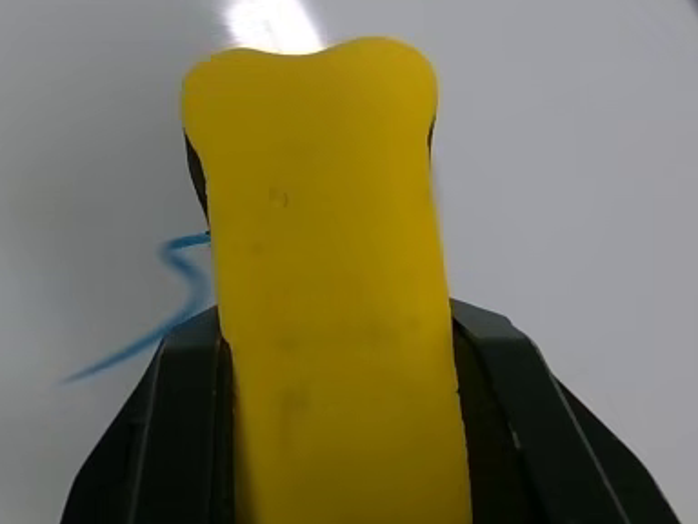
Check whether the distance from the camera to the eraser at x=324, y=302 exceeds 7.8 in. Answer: No.
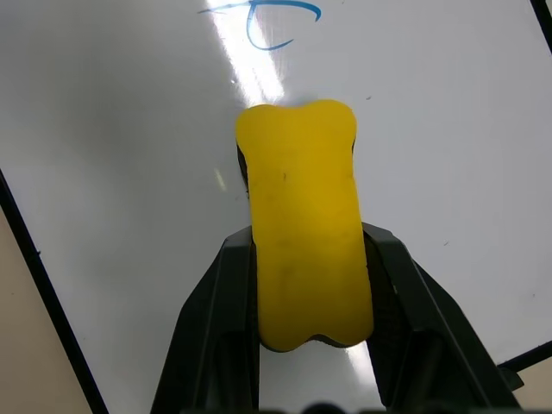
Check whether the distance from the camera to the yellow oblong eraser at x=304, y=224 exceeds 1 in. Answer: Yes.
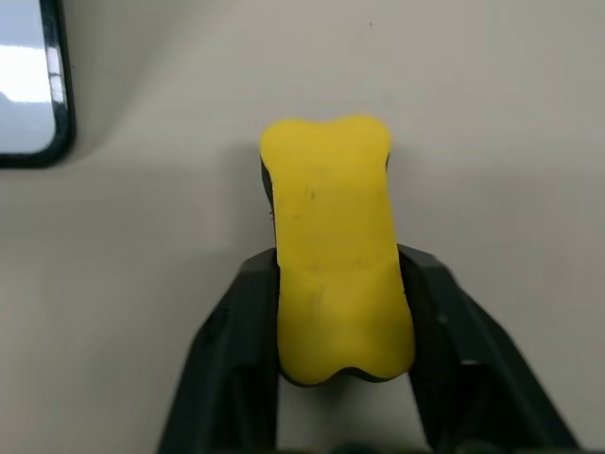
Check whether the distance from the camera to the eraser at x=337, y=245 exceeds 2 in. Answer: Yes.
